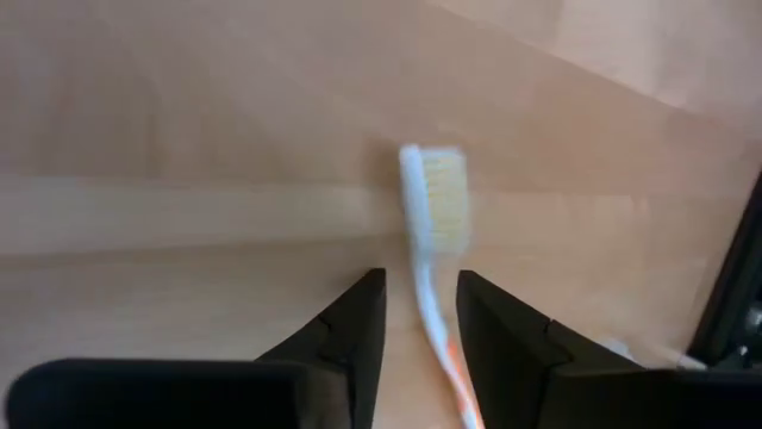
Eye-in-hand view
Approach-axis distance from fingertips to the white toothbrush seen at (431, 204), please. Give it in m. 0.014 m
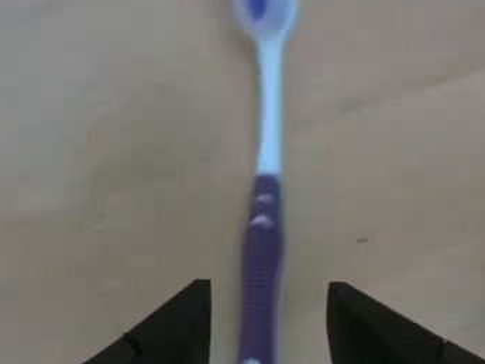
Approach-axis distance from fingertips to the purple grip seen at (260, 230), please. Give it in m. 0.023 m
